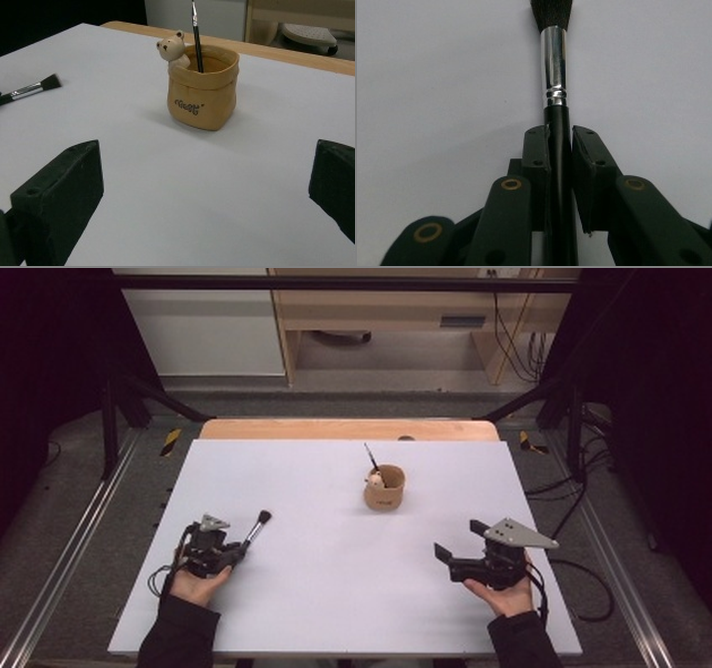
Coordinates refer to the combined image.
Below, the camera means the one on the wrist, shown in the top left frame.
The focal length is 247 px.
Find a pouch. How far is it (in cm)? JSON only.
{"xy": [204, 89], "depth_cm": 25.5}
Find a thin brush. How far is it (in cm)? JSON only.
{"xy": [197, 39], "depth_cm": 28.7}
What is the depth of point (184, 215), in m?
0.213
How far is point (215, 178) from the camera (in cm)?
24.1
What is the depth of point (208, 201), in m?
0.222
